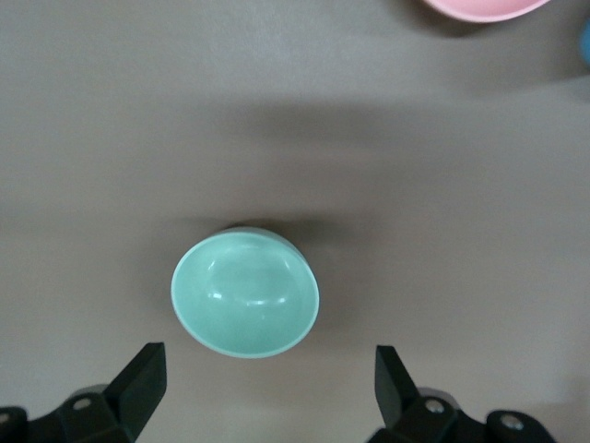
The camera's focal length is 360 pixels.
<question>Pixel (329, 66) vs pixel (564, 226), which is nearer the lens?
[A] pixel (329, 66)
[B] pixel (564, 226)</question>
<answer>[A] pixel (329, 66)</answer>
<question>Is the distance from the camera to pixel (418, 325) greater than the distance to pixel (100, 26)?
[A] No
[B] Yes</question>
<answer>[B] Yes</answer>
<question>Say the depth of pixel (166, 228).
[A] 703 millimetres
[B] 359 millimetres</question>
<answer>[B] 359 millimetres</answer>
